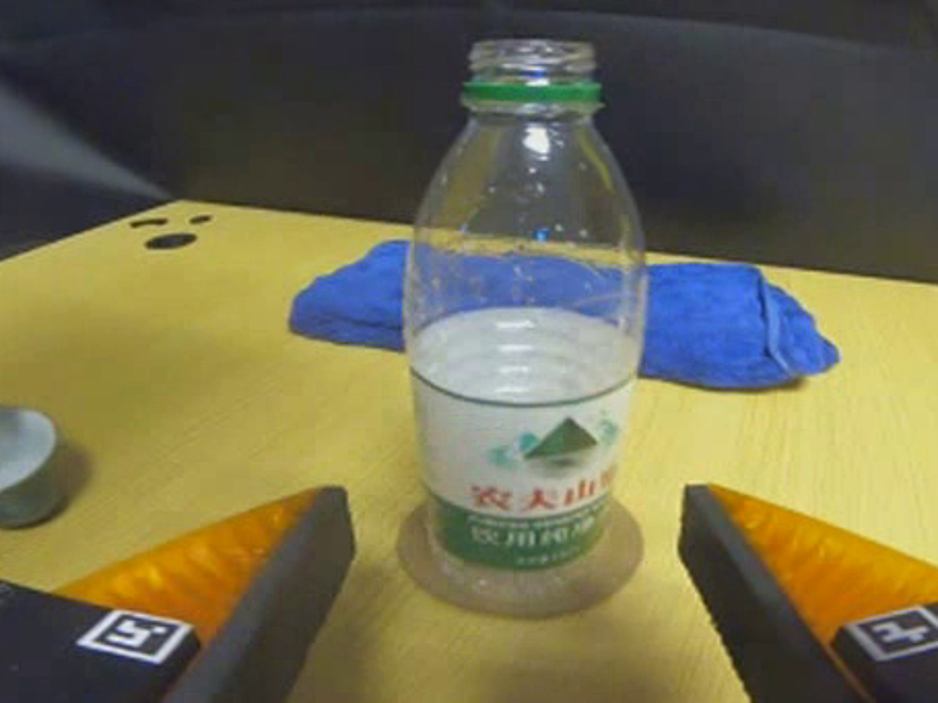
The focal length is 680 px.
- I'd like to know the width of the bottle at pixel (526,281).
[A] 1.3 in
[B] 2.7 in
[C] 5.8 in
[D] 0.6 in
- [B]
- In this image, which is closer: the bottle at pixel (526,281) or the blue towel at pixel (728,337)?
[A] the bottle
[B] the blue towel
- [A]
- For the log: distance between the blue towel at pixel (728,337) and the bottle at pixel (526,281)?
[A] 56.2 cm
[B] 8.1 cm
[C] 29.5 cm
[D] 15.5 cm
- [C]
